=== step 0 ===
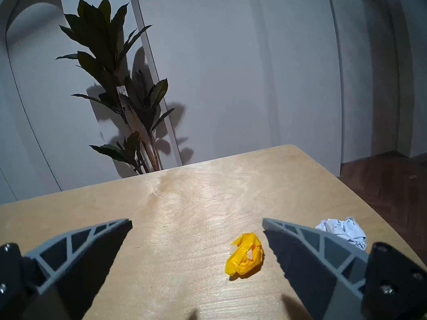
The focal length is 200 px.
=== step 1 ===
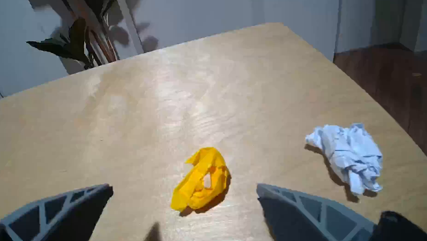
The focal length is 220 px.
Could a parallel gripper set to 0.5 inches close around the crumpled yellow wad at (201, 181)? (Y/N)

N

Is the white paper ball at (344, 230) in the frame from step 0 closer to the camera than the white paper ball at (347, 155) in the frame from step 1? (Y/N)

N

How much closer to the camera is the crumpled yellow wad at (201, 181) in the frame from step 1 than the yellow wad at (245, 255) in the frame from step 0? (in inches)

1.6 inches

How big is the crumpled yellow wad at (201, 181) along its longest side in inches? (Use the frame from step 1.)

about 1.8 inches

